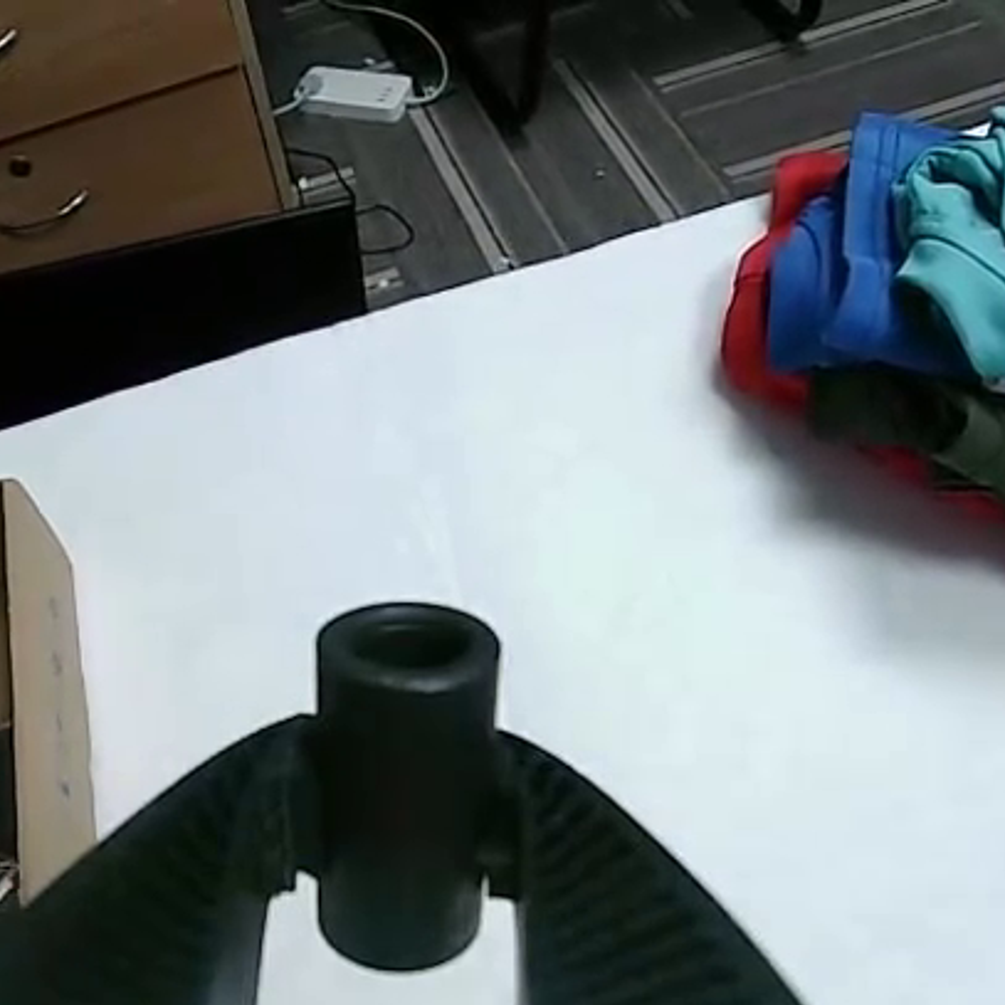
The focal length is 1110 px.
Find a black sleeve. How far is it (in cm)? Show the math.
Position in the image: (408, 744)
Opposite edges: (319, 785), (499, 789)
Apparent size = √((499 − 319)² + (789 − 785)²) = 180 px
Real size ≈ 2.1 cm
Distance = focal length × real size ÷ apparent size = 1110 × 2.1 ÷ 180 = 12.9 cm
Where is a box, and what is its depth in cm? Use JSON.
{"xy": [48, 621], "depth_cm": 35.8}
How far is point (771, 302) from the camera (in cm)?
38.9
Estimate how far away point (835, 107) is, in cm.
156.9
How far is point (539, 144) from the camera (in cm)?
159.8
